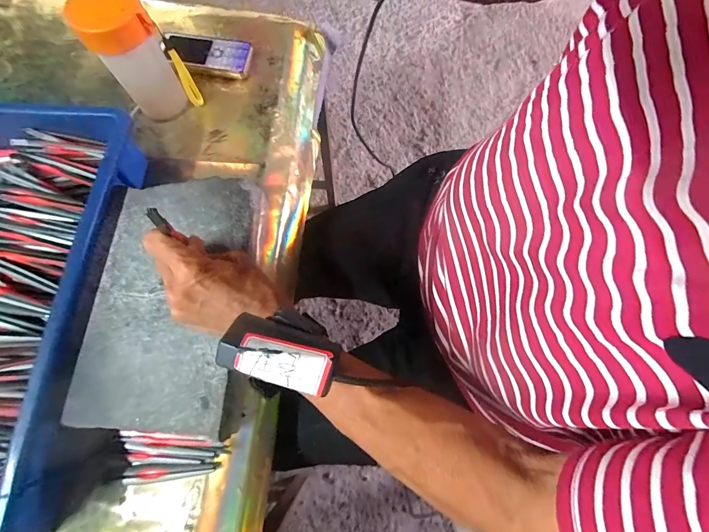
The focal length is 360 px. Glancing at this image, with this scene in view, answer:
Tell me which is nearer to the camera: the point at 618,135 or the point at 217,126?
the point at 618,135

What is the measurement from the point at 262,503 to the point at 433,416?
0.799 ft

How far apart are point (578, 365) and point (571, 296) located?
1.57 inches

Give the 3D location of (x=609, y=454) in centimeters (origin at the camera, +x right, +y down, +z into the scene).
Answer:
(12.2, 9.0, 17.0)

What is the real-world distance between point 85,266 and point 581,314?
40.3 centimetres

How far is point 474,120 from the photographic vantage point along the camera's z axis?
1125 millimetres

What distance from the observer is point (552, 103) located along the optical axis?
0.681ft

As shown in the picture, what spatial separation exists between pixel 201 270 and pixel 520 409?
0.767 feet

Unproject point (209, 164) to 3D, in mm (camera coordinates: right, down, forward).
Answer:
(-182, -128, 447)

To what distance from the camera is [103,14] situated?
1.110 ft

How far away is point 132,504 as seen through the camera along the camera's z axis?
321mm

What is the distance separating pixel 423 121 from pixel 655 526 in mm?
1148

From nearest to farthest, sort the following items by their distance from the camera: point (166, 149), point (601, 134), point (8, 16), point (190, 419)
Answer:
point (601, 134) → point (190, 419) → point (166, 149) → point (8, 16)

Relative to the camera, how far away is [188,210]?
1.183 feet

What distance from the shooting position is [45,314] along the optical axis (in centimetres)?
32.5

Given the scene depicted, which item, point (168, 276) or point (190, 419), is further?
point (190, 419)

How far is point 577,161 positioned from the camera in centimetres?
19.3

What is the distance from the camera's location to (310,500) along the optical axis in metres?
0.77

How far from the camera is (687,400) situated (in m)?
0.15

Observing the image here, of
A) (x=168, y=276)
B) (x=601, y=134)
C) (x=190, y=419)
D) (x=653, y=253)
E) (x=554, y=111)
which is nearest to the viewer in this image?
(x=653, y=253)

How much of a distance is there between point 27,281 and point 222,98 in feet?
1.03

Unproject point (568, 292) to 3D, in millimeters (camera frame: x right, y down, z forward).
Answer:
(114, 14, 189)
